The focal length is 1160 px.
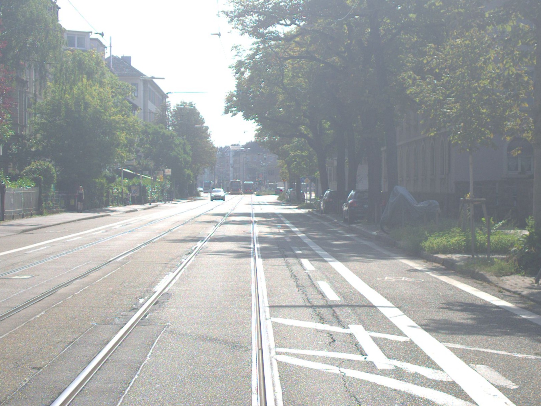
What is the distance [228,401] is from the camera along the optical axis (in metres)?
8.32

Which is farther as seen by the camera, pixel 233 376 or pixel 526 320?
pixel 526 320

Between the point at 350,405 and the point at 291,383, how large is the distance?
1035mm

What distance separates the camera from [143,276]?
66.3 feet

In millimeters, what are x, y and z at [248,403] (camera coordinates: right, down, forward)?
(-155, 1416, 8259)

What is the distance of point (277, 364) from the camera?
9806 mm

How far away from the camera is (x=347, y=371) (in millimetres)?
9787

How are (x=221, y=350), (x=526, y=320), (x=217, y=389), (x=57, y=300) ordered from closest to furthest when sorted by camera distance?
(x=217, y=389) → (x=221, y=350) → (x=526, y=320) → (x=57, y=300)

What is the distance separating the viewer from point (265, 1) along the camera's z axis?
44892 mm

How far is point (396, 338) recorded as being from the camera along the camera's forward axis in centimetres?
1200

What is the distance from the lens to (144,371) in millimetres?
9762

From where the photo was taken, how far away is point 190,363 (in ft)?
33.6

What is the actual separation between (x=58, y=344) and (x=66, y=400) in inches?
114

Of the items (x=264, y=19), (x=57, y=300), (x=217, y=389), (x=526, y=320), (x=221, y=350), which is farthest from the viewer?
(x=264, y=19)

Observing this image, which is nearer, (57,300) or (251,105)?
(57,300)

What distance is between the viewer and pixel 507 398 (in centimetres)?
857

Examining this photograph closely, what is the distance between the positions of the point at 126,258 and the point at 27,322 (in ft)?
40.6

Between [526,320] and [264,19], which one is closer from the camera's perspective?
[526,320]

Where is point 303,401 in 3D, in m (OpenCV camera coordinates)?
(0.24, 1.42, 8.38)

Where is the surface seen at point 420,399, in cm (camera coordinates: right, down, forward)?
(109, 141, 845)

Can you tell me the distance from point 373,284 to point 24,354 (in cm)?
933

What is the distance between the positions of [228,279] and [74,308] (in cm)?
510

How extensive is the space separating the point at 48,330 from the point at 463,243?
15088 mm
